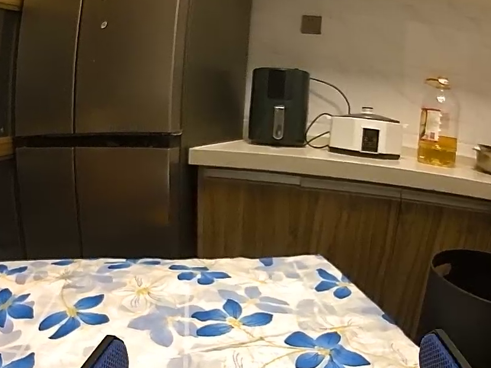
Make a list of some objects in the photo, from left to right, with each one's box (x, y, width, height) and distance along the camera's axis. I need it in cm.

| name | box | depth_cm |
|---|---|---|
| black air fryer | [249, 67, 61, 80] | 125.7 |
| white rice cooker | [328, 107, 75, 52] | 115.4 |
| cooking oil bottle | [417, 78, 42, 89] | 118.6 |

